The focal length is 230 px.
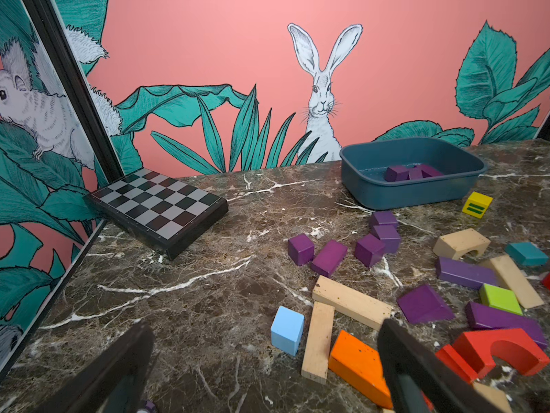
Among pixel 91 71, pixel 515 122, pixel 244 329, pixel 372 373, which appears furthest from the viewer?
pixel 515 122

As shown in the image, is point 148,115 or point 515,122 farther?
point 515,122

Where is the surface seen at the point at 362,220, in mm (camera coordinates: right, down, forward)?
(157, 23, 428)

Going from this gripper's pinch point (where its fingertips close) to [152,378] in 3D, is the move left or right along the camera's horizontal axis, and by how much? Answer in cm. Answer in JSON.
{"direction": "left", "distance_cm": 12.4}

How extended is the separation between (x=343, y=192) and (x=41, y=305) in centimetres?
56.8

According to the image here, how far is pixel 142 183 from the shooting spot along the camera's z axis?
496 millimetres

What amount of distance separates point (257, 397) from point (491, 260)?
336 mm

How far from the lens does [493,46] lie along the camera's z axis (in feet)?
1.884

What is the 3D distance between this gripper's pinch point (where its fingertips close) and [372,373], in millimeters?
179

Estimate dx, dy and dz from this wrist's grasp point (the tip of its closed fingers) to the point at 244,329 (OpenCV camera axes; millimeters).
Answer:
(-33, 89, 183)

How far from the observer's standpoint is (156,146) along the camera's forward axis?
1.844 ft

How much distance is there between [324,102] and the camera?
1.893ft

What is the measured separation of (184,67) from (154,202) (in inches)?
11.15

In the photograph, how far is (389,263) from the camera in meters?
0.353

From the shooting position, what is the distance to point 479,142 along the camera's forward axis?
704mm

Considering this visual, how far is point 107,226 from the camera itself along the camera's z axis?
432 mm

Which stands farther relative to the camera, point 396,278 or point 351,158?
point 351,158

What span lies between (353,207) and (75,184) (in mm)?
560

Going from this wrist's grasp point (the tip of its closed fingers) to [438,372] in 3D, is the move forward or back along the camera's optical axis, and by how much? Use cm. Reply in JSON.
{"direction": "back", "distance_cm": 2.6}

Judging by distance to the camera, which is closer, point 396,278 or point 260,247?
point 396,278

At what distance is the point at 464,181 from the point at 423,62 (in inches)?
12.35

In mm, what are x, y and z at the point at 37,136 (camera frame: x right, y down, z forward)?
(-407, -112, 371)

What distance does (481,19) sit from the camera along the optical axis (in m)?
0.538

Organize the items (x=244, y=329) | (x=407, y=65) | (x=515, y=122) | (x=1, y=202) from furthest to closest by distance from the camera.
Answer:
(x=515, y=122), (x=407, y=65), (x=1, y=202), (x=244, y=329)

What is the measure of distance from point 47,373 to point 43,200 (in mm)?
263

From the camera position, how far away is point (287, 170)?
583mm

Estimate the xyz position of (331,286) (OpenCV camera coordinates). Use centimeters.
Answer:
(7.3, 9.6, 30.7)
